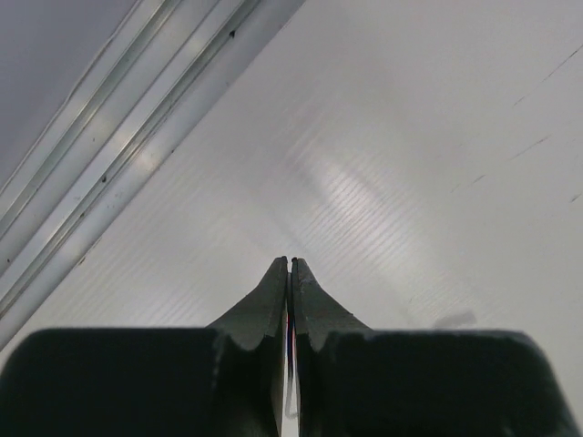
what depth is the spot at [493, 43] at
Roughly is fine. I'd say 181 mm.
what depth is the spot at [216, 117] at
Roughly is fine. I'd say 197 mm.
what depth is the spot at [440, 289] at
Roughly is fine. I'd say 236 mm.
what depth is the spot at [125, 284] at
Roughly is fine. I'd say 236 mm.
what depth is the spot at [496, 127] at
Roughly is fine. I'd say 197 mm.
